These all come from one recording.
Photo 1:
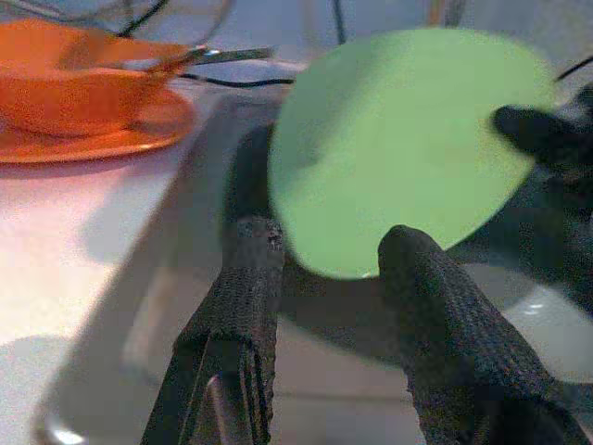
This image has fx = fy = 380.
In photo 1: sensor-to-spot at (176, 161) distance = 0.285 m
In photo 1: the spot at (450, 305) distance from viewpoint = 0.066 m
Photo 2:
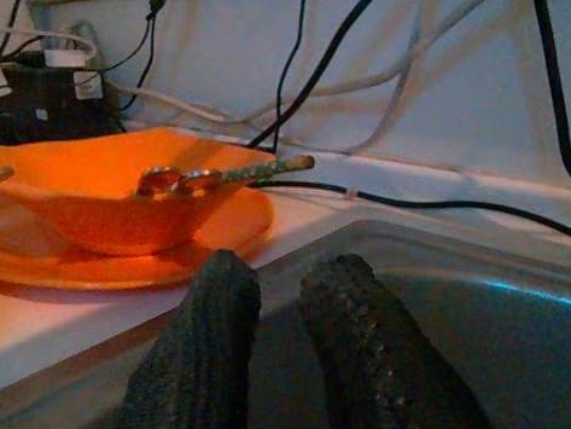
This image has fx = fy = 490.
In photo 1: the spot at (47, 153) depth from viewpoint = 0.250 m
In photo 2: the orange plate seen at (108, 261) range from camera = 0.306 m
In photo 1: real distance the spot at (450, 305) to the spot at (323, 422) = 0.082 m
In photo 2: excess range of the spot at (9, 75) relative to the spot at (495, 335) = 0.282 m
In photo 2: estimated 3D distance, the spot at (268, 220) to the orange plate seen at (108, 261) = 0.120 m
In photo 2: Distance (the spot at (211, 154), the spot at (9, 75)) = 0.372 m
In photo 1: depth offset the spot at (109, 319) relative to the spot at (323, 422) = 0.025 m
